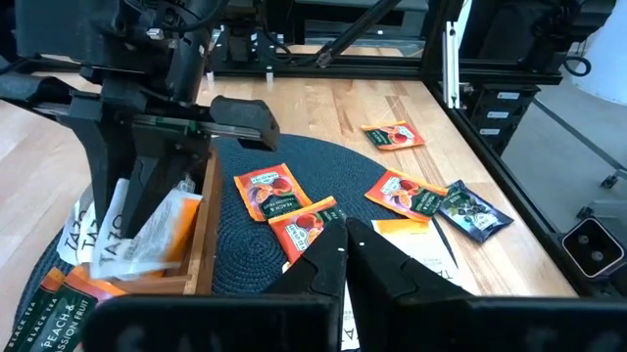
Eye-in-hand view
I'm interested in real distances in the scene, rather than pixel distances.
| est. distance the spot at pixel column 592, row 115 to the spot at pixel column 81, row 30 | 2547 mm |
| est. distance the spot at pixel column 292, row 85 to the spot at pixel column 142, row 171 | 406 mm |
| est. distance the spot at pixel column 130, row 209 to the spot at pixel column 489, row 105 | 659 mm |
| range to the spot at pixel column 81, row 30 | 154 mm |
| the spot at pixel column 130, row 209 depth from viewpoint | 204 mm |
| the spot at pixel column 489, row 105 depth from viewpoint | 635 mm |
| distance camera to the spot at pixel column 592, row 115 | 1922 mm |
| far object the spot at pixel column 292, row 85 vs the spot at pixel column 142, row 171 | the spot at pixel column 292, row 85 |
